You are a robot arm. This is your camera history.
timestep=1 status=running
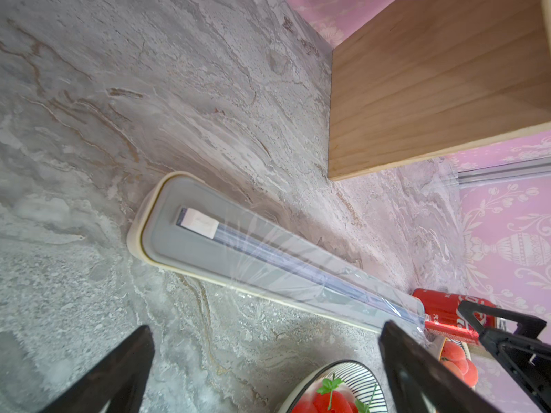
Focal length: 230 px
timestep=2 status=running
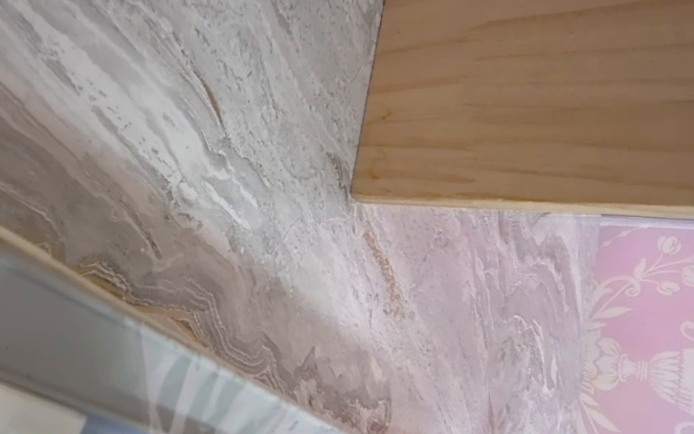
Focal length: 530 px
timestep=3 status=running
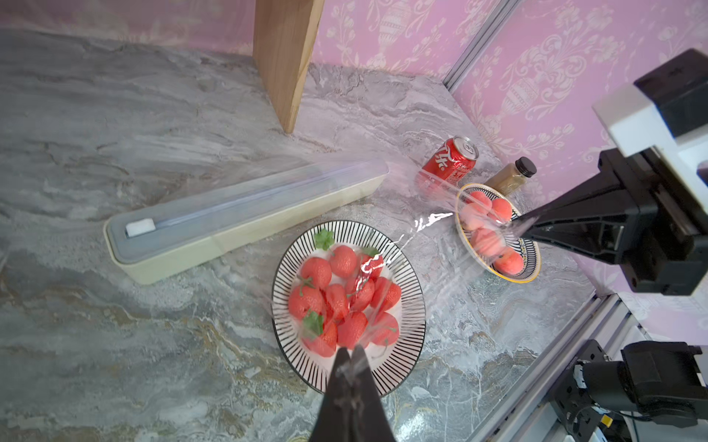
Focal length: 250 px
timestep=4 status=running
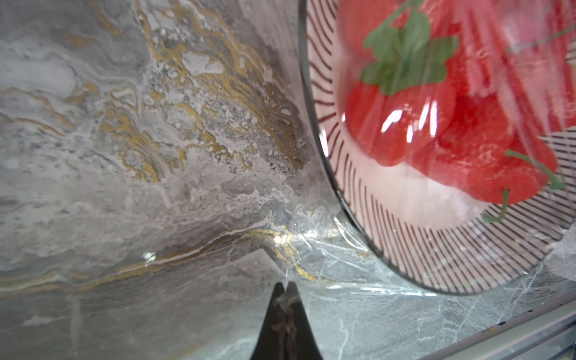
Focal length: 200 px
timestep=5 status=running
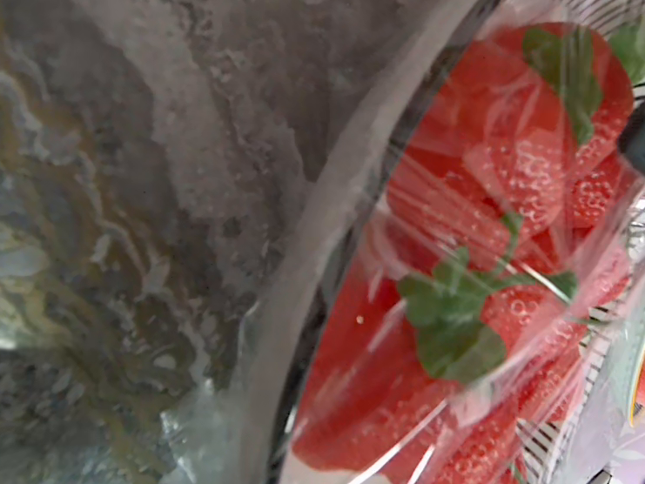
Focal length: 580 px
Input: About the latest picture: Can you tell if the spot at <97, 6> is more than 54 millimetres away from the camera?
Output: Yep
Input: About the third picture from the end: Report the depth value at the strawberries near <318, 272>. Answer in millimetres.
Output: 304
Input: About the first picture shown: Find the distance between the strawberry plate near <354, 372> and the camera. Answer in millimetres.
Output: 262
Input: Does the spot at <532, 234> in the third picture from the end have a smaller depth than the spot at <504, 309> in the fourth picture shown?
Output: Nope
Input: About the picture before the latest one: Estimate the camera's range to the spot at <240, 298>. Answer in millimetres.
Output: 103
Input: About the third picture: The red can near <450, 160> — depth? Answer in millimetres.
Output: 430
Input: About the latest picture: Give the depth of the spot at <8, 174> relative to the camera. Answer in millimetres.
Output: 86
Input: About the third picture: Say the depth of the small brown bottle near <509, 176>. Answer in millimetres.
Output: 532
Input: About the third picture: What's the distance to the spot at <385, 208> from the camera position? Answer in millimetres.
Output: 452
